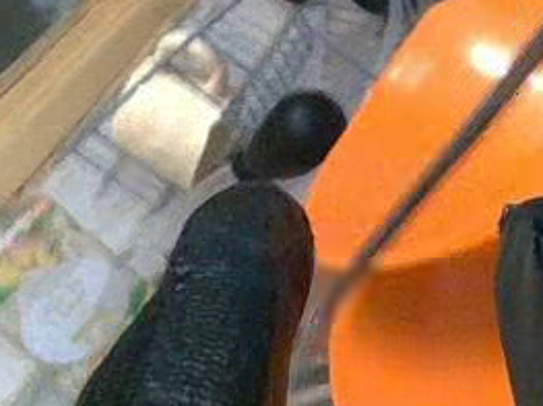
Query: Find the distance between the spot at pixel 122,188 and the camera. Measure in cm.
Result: 65.2
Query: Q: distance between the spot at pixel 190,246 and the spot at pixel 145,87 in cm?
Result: 51.6
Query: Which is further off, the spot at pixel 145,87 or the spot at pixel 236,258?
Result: spot at pixel 145,87
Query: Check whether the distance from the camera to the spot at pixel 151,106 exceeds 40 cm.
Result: Yep
